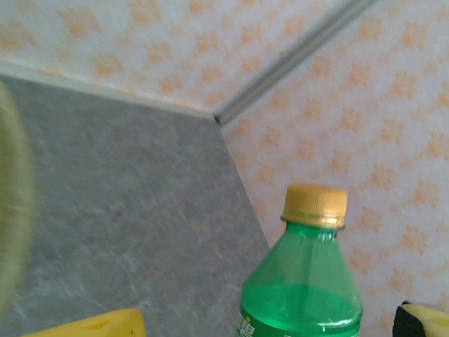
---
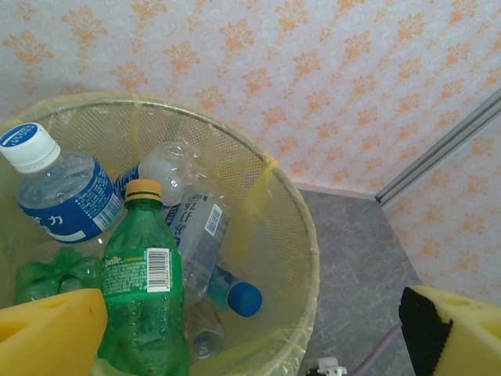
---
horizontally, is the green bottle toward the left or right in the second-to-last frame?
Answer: Right
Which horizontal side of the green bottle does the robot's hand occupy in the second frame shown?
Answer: Right
